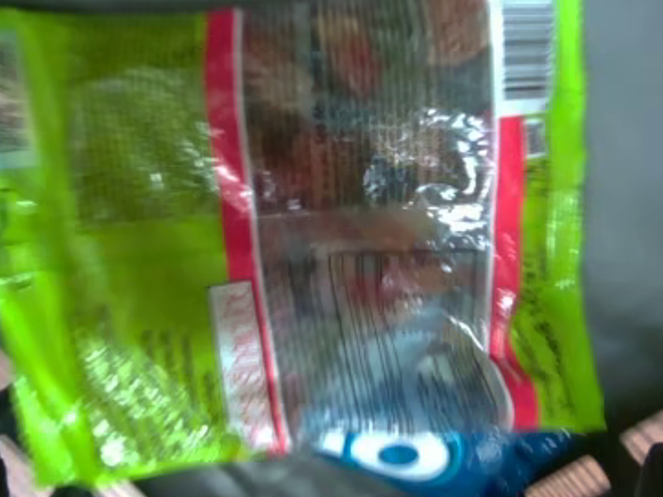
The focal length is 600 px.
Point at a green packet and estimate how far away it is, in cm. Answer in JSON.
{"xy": [276, 178], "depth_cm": 17.1}
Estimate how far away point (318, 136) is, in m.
0.17
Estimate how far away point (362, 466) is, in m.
0.19
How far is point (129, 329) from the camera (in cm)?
17.2
